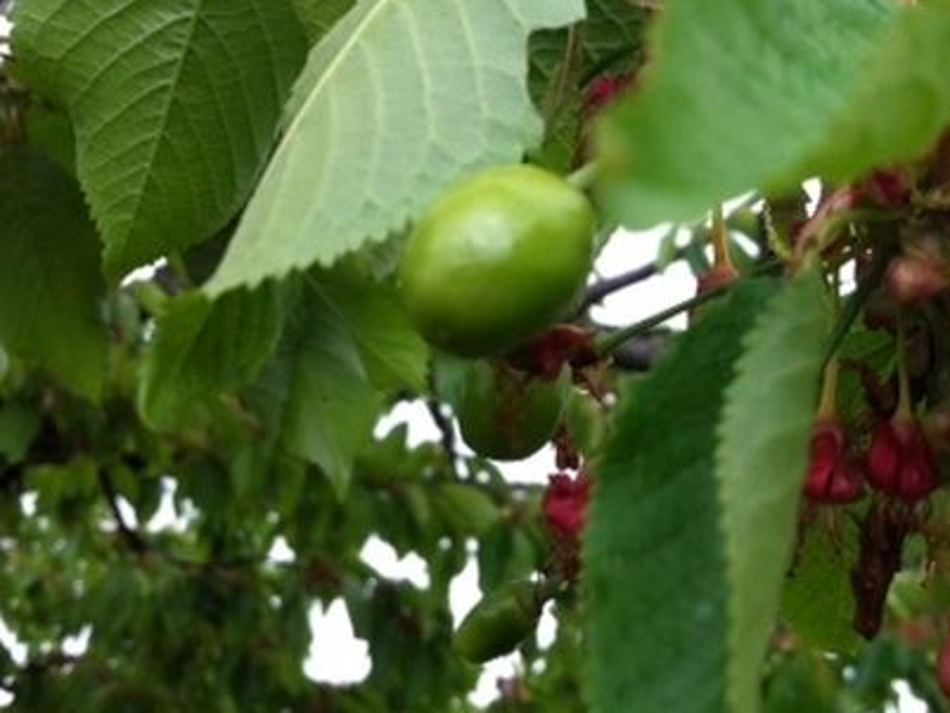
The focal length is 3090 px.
How much farther from the viewer is the surface at (x=138, y=65) than the surface at (x=621, y=536)? [inches] Round it. Tell me briefly. 3 inches behind.
Measure how far the green unripe cherry located at (x=498, y=259) and the surface at (x=138, y=65) are from each other. [inches] Round it. Tell me briefly. It comes to 4 inches.
When you look at this photo, can you tell me which of the two, the green unripe cherry located at (x=498, y=259) or the surface at (x=446, y=62), is positioned farther away from the camera that took it? Tell me briefly. The more distant is the surface at (x=446, y=62).
distance camera the green leaf located at (x=418, y=81)
[inches] Round it. Tell me briefly. 10 inches, roughly.
